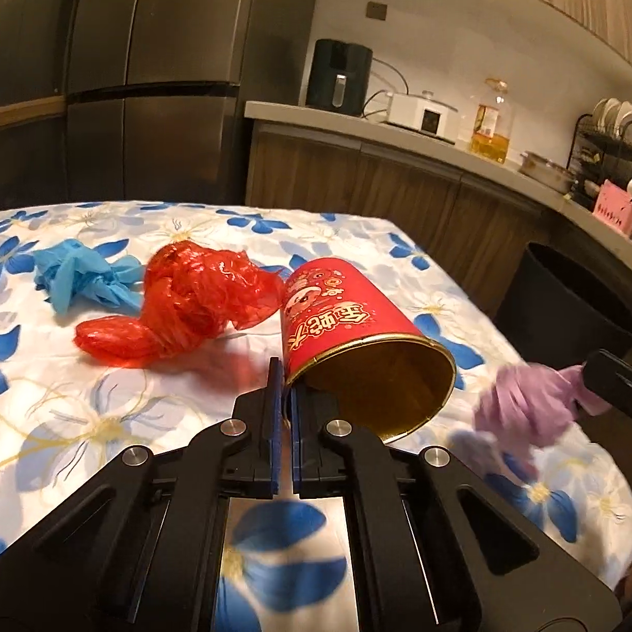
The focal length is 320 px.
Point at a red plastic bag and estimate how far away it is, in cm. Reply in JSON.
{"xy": [196, 288], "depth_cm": 15.1}
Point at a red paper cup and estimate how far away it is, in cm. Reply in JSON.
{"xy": [345, 337], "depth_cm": 9.9}
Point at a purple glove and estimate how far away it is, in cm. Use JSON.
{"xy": [526, 409], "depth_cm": 10.4}
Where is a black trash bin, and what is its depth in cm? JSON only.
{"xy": [549, 284], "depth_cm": 25.7}
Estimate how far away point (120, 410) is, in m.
0.148
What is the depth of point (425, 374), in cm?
12.8
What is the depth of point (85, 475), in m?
0.109
